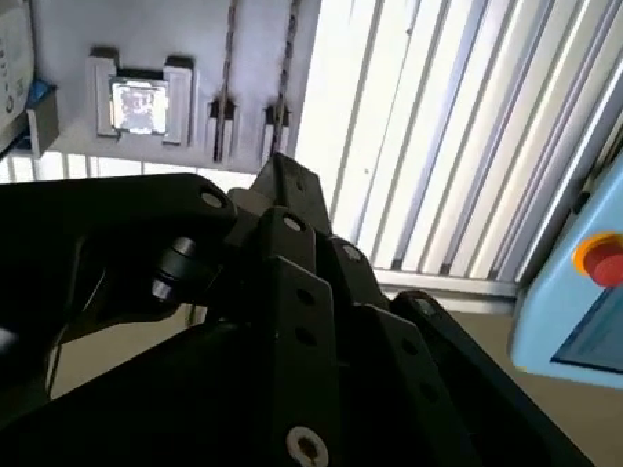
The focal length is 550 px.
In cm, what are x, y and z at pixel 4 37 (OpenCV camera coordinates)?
(-16.5, -10.6, 27.5)

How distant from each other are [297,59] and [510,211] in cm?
20.0

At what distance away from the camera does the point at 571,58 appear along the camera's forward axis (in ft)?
1.160

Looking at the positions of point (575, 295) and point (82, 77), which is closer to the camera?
point (82, 77)

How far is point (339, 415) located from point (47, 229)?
5.1 centimetres

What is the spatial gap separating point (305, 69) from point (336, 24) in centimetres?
3.3

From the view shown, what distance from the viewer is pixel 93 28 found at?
1.026 feet

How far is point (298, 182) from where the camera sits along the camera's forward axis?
0.150 m

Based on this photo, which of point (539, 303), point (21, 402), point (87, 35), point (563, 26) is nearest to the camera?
point (21, 402)

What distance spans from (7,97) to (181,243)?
0.247 meters

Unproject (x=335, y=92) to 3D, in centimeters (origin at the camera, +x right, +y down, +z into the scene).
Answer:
(1.5, -9.2, 35.5)

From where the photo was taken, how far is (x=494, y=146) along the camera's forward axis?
38.7 cm

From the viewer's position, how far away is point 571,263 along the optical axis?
1.311ft

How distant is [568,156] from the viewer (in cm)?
39.6

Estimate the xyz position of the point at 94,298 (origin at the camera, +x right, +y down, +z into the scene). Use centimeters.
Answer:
(-3.8, 1.1, 9.3)

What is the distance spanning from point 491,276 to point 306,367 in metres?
0.407

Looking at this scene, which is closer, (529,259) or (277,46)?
(277,46)

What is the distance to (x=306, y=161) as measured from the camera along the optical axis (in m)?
0.383

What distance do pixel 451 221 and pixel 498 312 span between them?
0.355 feet

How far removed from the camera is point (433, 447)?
74 millimetres

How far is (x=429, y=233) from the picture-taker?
42.9 centimetres

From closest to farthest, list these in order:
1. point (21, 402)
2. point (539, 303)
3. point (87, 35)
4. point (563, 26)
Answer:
point (21, 402), point (87, 35), point (563, 26), point (539, 303)

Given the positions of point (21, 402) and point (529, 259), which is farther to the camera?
point (529, 259)
